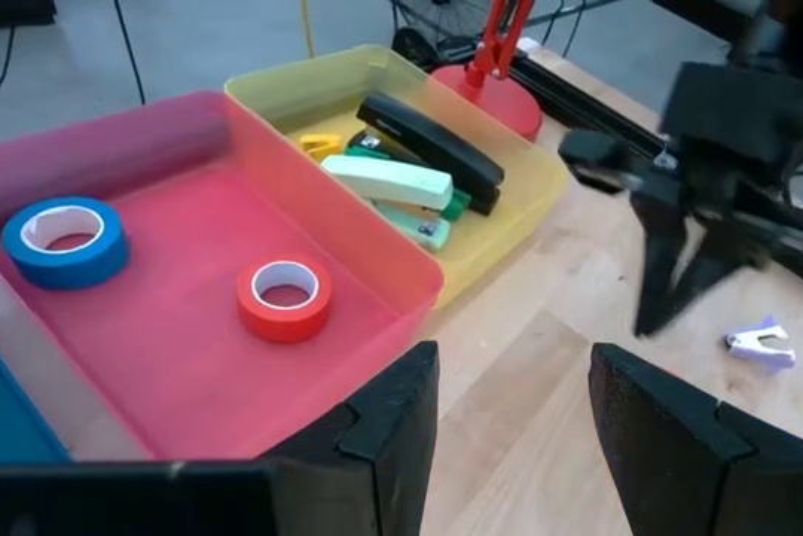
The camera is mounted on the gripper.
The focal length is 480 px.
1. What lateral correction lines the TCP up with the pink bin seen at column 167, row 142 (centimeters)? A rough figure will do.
24 centimeters left
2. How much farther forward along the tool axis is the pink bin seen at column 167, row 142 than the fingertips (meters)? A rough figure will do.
Approximately 0.29 meters
